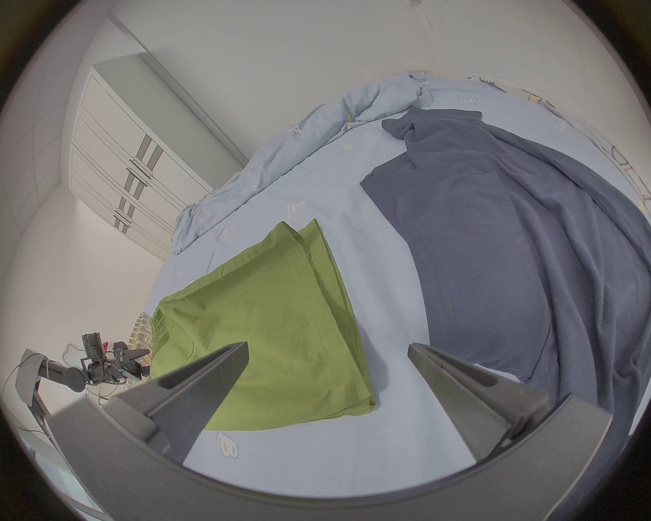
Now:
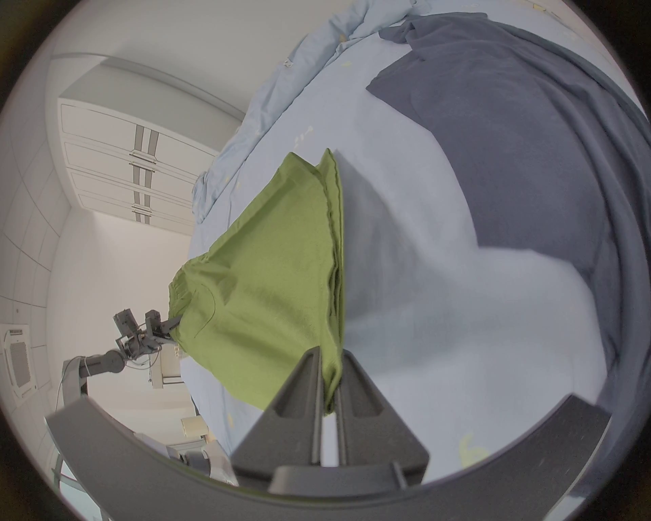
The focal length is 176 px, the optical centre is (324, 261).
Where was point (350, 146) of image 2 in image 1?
[336, 238]
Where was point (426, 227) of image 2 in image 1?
[390, 333]
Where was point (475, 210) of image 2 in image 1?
[432, 325]
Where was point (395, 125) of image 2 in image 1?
[378, 229]
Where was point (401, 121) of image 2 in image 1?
[384, 225]
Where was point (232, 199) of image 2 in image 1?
[215, 245]
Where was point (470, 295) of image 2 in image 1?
[420, 394]
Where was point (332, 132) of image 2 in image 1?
[322, 217]
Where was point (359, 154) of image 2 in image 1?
[342, 249]
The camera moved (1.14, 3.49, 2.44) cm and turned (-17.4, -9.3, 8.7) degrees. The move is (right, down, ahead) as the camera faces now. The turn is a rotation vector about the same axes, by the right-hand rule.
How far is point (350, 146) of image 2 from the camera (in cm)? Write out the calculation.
Match in image 1: (336, 238)
Lens distortion: too large to triangulate
Depth ≈ 19.4 cm
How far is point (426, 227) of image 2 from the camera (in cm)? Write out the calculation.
Match in image 1: (390, 333)
Lens distortion: too large to triangulate
Depth ≈ 12.2 cm
